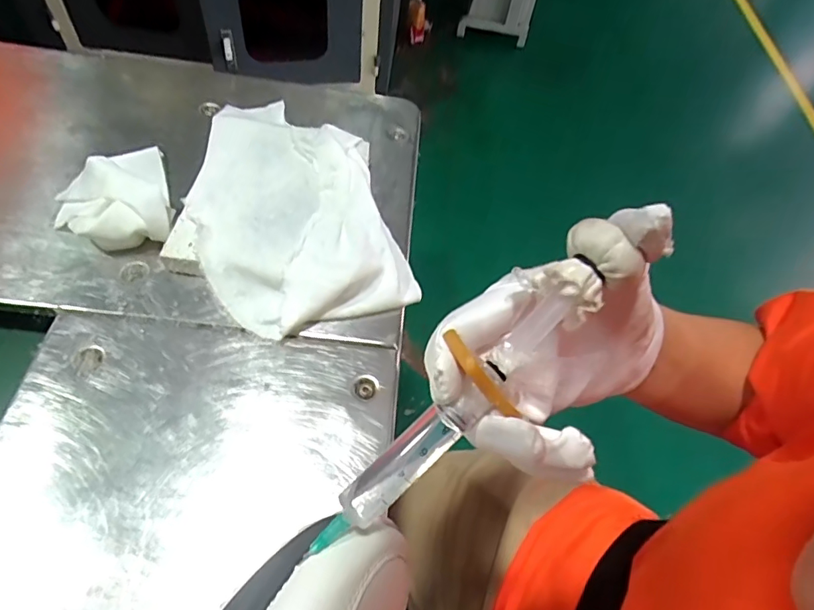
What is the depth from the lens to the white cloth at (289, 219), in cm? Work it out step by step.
Edges: (225, 106), (305, 325)
Physical size across the view ≈ 18.9 cm
Size in the image = √((305 - 225)² + (325 - 106)²) = 233 px
Focal length ≈ 500 px
Distance from the camera = focal length × physical size / size in the image = 500 × 18.9 / 233 = 40.6 cm
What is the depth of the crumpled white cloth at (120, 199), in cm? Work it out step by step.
Edges: (55, 199), (170, 199)
Physical size across the view ≈ 8.8 cm
Size in the image = 170 - 55 = 115 px
Distance from the camera = focal length × physical size / size in the image = 500 × 8.8 / 115 = 38.3 cm
